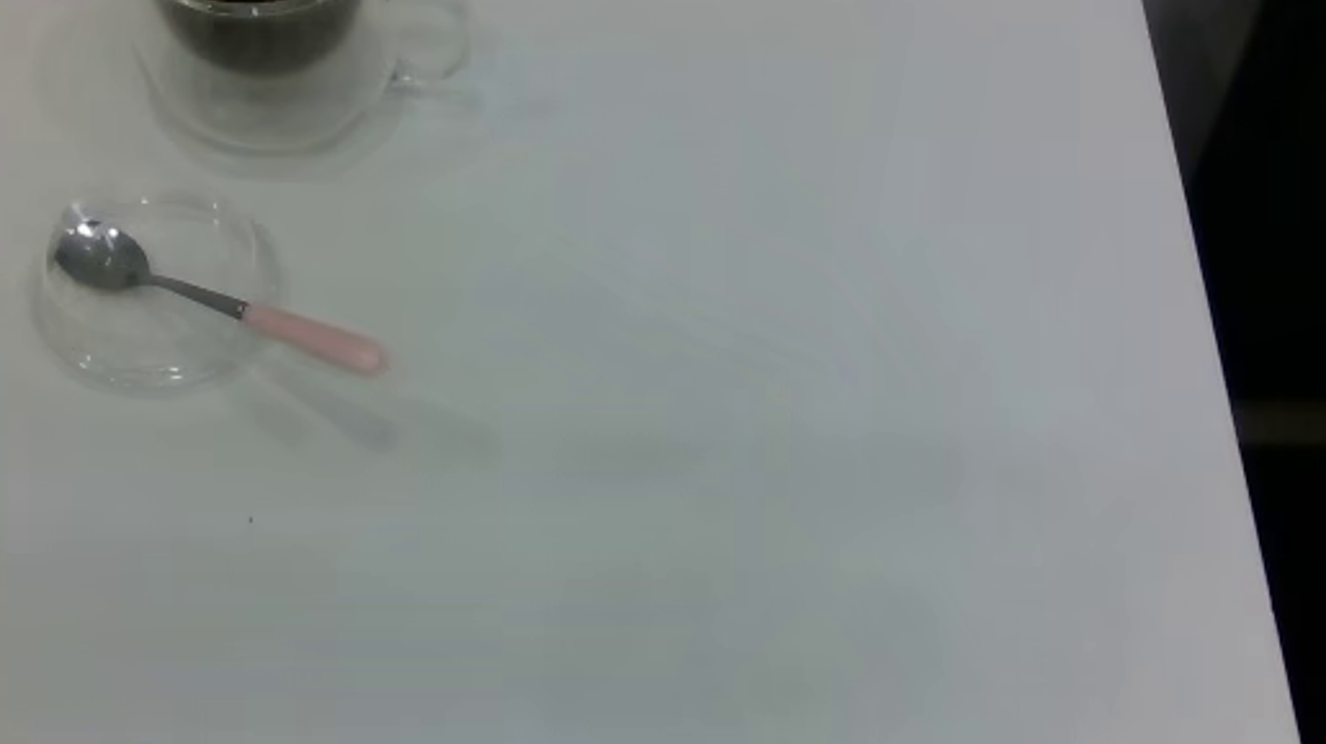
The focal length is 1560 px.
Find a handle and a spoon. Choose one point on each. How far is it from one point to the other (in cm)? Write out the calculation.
Handle: at (351, 351), depth ≈ 53.2 cm
Spoon: at (99, 253), depth ≈ 54.9 cm
Offset across the image ≈ 9.6 cm
Depth offset = 54.9 - 53.2 = 1.7 cm
Total distance = sqrt(offset across the image^2 + depth offset^2) = sqrt(9.6^2 + 1.7^2) = 9.7 cm
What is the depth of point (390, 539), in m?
0.505
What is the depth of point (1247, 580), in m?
0.508
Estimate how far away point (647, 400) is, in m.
0.532
